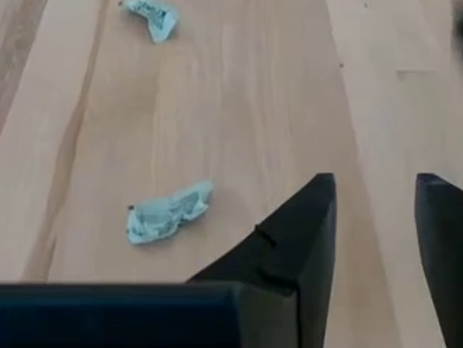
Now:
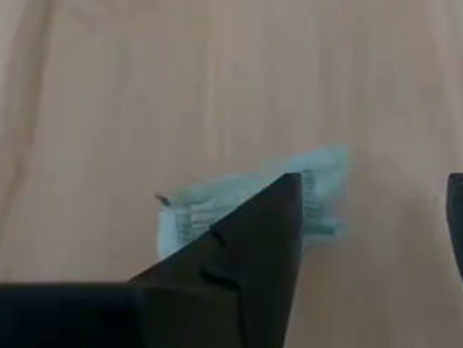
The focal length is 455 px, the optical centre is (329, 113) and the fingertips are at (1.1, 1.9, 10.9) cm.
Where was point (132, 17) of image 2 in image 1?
[117, 133]
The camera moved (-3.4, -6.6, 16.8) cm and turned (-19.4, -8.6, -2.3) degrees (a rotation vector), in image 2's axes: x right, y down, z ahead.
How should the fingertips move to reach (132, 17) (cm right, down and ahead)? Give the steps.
Same point in image 1: (117, 133)
Lens distortion: small
Without the rotation = (117, 133) rotated by (19.4, 8.6, 2.3) degrees = (191, -29)
Parallax in x = 191 - 132 = 59 px
Pixels from centre = 191 - 329 = -138 px
Depth = (focal length * move right - pixels from centre * move ahead) / parallax = (455 * (-3.4) - (-138) * 16.8) / 59 = (-1547 - (-2318.4)) / 59 = 771.4 / 59 = 13.1 cm
Right of the camera = (x - centre x) * depth / focal length = (132 - 329) * 13.1 / 455 = -5.7 cm
Down from the camera = (y - centre y) * depth / focal length = (17 - 113) * 13.1 / 455 = -2.8 cm
Offset = (right, down, depth) - fingertips = (-5.7, -2.8, 13.1) - (1.1, 1.9, 10.9) = (-6.8, -4.7, 2.2) cm
Is that point where the fingertips would close? no
